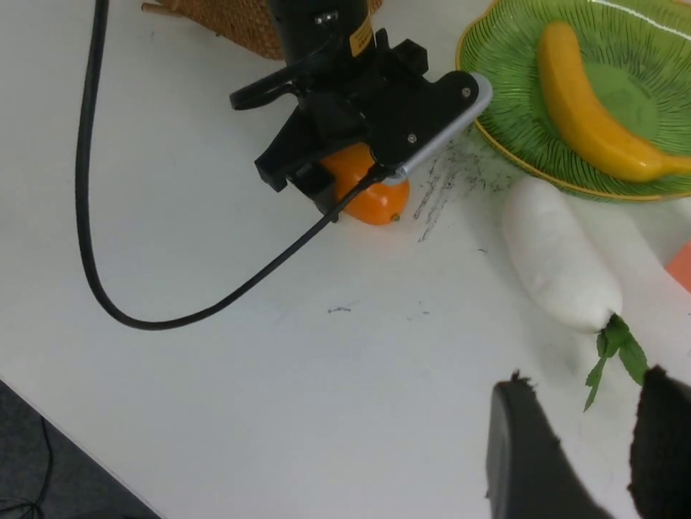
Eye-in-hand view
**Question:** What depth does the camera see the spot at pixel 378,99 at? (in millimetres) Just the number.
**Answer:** 405

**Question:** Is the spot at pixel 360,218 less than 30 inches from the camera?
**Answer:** Yes.

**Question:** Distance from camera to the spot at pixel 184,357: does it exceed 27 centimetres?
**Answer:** Yes.

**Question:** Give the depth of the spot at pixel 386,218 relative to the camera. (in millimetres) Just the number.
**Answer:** 494

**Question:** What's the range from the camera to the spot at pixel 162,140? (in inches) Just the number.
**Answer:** 22.1

